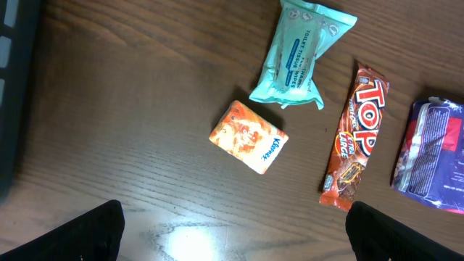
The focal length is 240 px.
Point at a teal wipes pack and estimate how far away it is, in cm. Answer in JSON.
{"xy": [313, 25], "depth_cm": 24.3}
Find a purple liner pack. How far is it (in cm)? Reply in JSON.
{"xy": [429, 170], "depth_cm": 28.1}
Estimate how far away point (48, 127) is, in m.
0.260
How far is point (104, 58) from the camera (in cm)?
26.1
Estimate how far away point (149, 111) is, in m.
0.272
